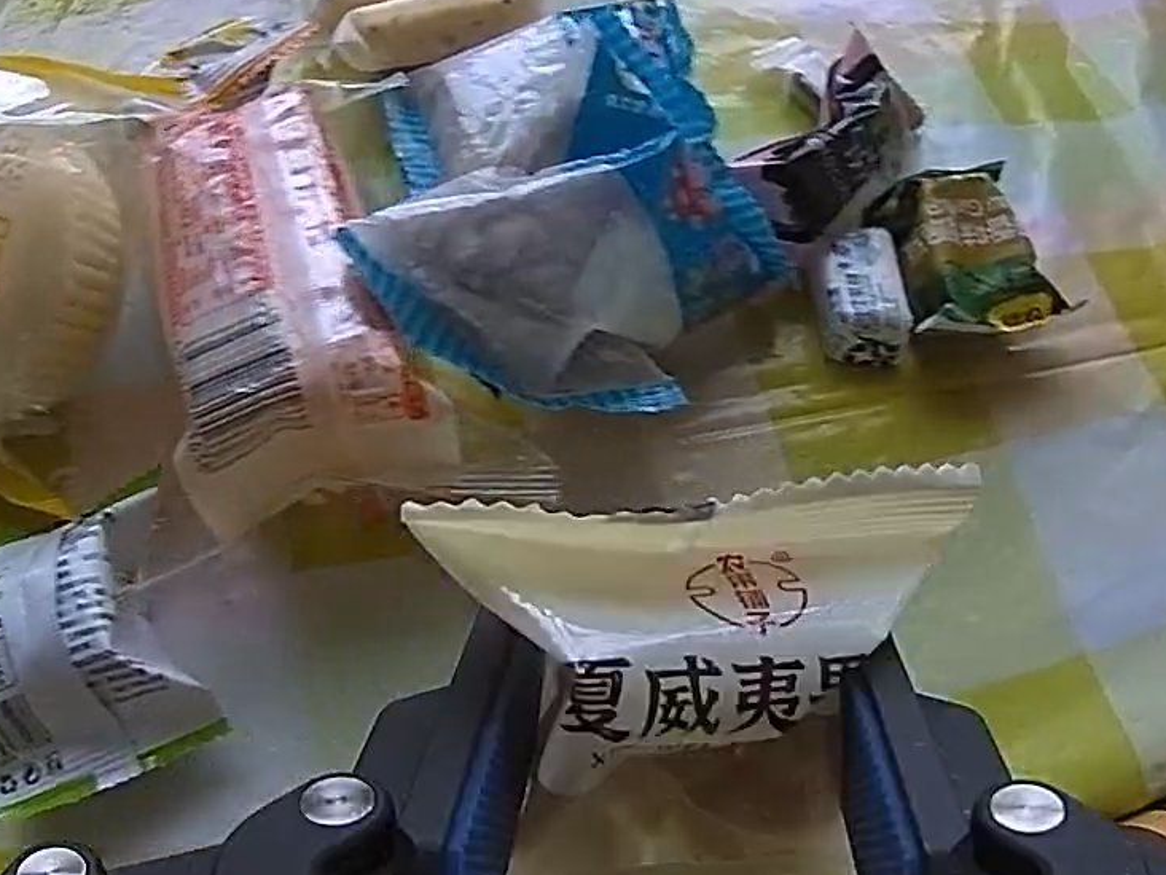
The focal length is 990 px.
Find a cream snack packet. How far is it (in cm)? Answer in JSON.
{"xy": [679, 835], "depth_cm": 10.7}
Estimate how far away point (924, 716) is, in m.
0.091
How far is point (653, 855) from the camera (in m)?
0.106
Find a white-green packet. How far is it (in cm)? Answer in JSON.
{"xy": [77, 698], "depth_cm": 15.2}
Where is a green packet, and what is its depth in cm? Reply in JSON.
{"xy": [962, 246], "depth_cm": 24.7}
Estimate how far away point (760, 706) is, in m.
0.098
